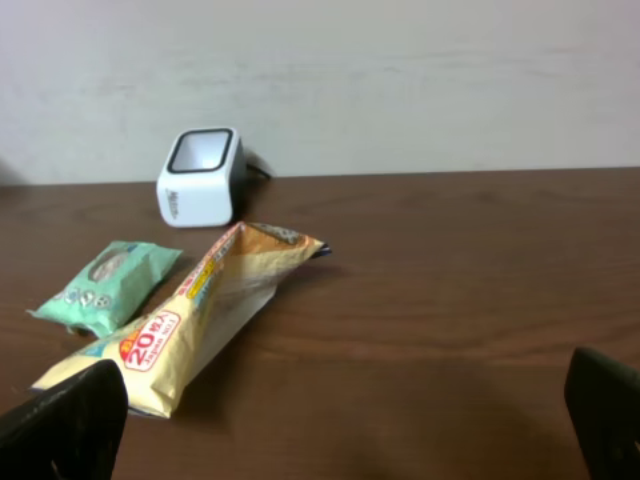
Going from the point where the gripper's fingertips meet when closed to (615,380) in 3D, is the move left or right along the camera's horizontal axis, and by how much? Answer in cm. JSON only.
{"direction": "right", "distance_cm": 5.1}

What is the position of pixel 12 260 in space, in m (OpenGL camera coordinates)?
(-0.353, -0.024, -0.509)

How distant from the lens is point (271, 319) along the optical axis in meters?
0.371

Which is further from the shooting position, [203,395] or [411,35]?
[411,35]

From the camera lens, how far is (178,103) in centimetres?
60.7

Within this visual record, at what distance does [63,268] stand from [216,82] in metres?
0.299

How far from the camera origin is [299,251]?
0.349 metres

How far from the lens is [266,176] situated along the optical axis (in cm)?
64.2

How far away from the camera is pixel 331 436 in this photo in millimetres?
269

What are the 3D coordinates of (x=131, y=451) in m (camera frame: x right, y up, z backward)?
(-0.119, -0.134, -0.277)

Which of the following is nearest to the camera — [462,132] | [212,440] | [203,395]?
[212,440]

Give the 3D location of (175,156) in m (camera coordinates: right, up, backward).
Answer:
(-0.176, 0.102, -0.535)

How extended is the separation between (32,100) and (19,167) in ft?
0.406

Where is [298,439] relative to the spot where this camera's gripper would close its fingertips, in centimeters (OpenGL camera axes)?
(-1.7, -9.0, -17.6)

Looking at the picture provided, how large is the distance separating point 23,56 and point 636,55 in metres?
0.792

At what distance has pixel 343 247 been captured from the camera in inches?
17.87

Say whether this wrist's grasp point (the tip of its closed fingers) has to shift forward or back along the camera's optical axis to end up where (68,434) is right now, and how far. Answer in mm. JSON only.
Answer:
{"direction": "back", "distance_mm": 20}

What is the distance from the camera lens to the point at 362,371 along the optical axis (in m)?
0.310

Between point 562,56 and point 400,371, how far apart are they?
1.434 ft

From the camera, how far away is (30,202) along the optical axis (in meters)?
0.658

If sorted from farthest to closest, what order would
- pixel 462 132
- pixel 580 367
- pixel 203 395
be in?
pixel 462 132
pixel 203 395
pixel 580 367

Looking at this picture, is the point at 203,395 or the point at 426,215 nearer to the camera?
the point at 203,395

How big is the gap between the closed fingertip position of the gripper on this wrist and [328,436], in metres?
0.196

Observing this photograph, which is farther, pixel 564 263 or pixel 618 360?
pixel 564 263

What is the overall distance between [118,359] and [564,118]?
56.2 cm

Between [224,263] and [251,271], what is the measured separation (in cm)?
3.6

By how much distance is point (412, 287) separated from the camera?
38.6cm
